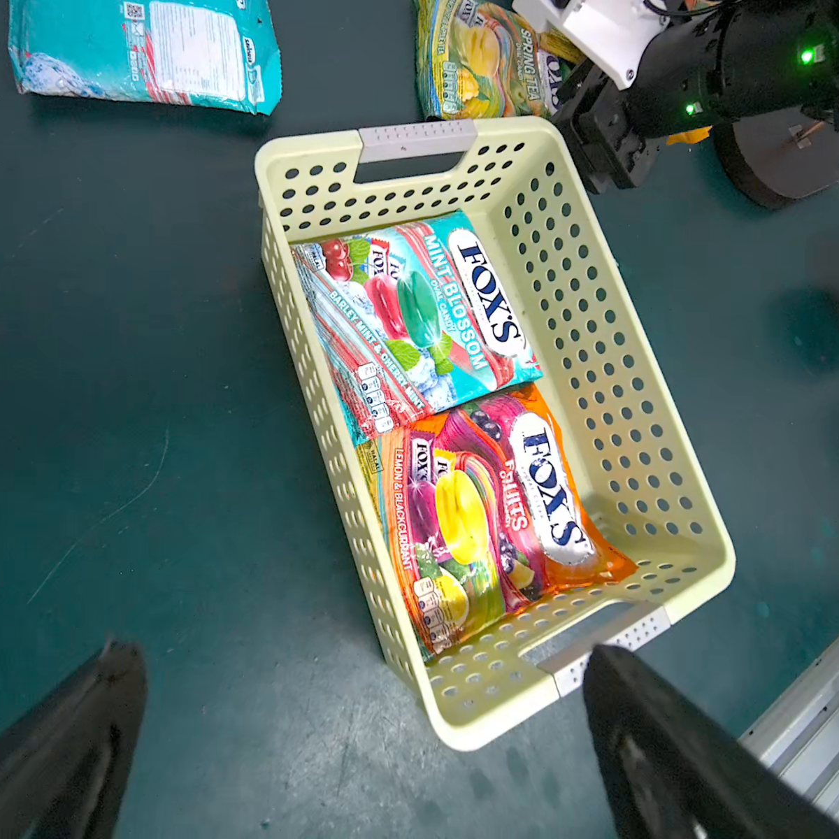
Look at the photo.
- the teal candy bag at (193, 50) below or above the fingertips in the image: above
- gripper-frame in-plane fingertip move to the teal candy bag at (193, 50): 116 mm to the left / 146 mm up
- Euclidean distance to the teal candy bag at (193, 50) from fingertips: 372 mm
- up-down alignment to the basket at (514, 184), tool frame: 68 mm up
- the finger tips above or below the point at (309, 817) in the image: above
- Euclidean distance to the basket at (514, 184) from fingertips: 345 mm
